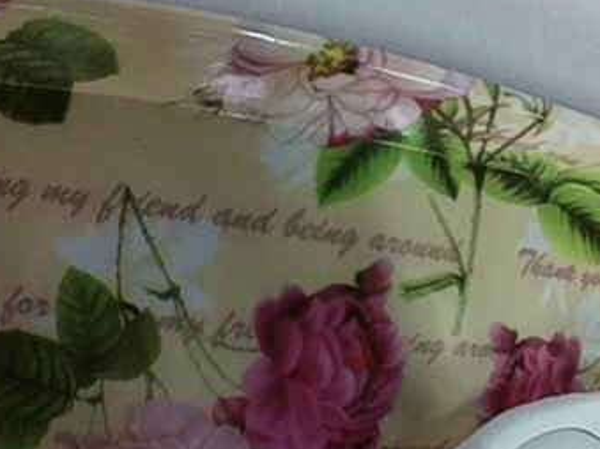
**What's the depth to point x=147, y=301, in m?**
0.089 m

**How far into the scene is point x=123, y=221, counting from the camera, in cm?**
8.8 cm

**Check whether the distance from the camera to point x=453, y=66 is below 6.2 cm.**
no

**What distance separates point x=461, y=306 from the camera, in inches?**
4.1 in

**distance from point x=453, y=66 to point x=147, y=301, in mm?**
66 mm

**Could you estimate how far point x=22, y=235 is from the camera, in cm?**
8.4 cm

